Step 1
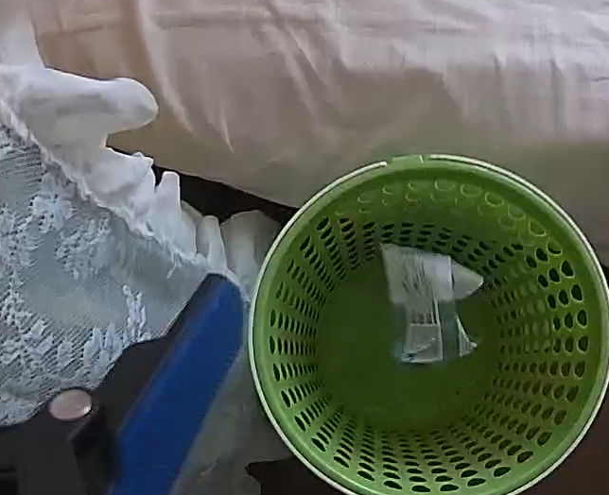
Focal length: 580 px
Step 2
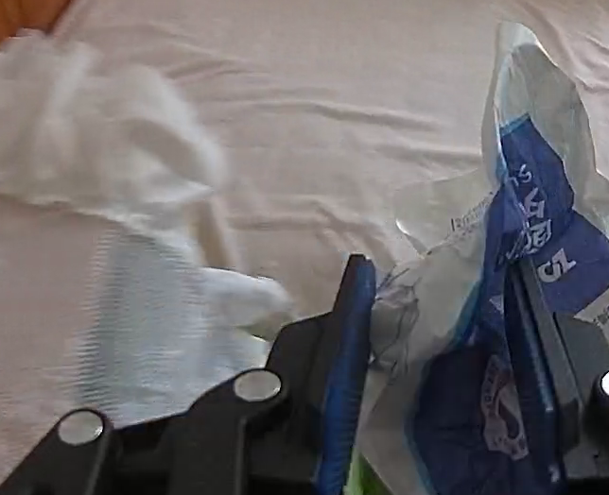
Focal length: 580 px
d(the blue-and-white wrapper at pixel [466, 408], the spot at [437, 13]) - 83.4 cm.
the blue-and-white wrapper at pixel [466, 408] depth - 11.0 cm.
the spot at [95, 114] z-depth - 29.4 cm.
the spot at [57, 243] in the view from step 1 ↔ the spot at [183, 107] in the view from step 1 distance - 25.8 cm.
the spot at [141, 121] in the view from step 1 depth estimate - 32.7 cm.
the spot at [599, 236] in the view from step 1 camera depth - 54.7 cm.
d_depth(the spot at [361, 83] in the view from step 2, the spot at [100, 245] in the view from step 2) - 47.4 cm.
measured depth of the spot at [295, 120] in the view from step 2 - 71.6 cm.
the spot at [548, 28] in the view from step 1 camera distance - 47.0 cm.
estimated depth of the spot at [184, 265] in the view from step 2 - 30.6 cm.
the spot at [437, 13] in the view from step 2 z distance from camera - 82.8 cm.
